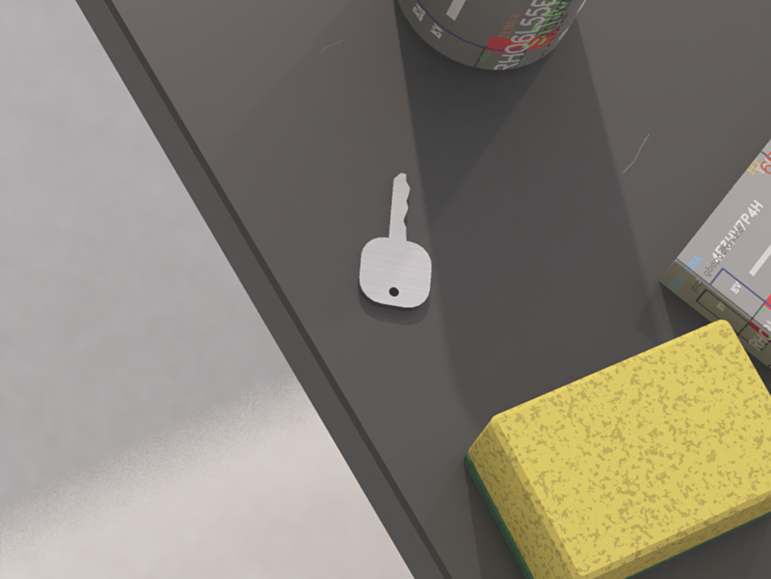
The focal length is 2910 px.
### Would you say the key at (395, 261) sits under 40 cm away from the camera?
no

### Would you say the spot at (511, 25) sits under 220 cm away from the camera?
yes

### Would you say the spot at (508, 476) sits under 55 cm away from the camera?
no

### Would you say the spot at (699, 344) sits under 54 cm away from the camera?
no

